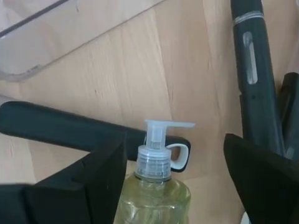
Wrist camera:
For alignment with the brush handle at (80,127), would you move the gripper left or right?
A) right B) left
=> B)
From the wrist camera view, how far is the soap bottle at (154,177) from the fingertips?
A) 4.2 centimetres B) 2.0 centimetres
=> A)
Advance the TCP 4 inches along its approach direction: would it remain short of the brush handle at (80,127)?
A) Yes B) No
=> B)
